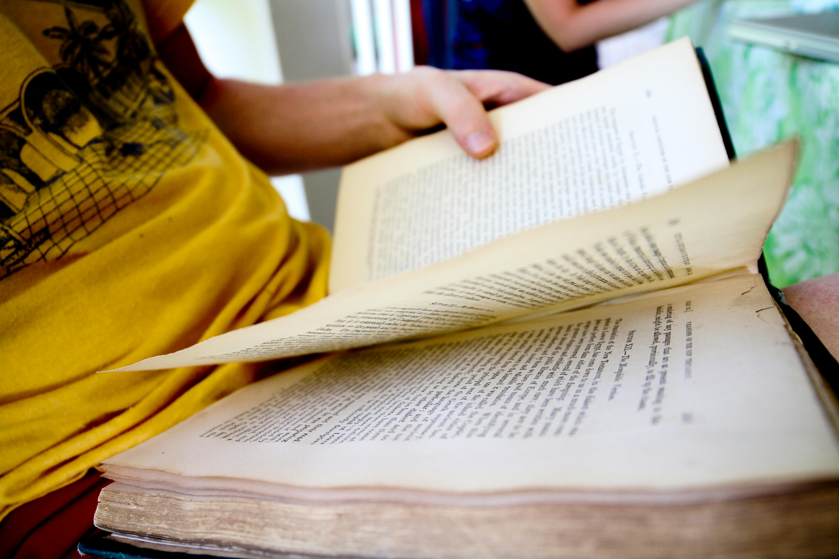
How far off is the book page @ (535, 269) from whoever took this picture?
=> 0.182 m
If you stretched a string from the book page @ (535, 269) straight to the point at (192, 225), how long would it be?
=> 0.182 m
What is the distance between the camera and the point at (625, 139)?
=> 0.245 m
From this vantage point, how far off is the point at (192, 225)?
=> 0.270 m
From where this photo was taken, how far away is the point at (116, 297)?
=> 0.240 m
So is the point at (66, 387) further from the camera than 0.41 m, would you say?
=> nope
What's the distance between the point at (66, 387) and the point at (116, 297)?
=> 0.043 m
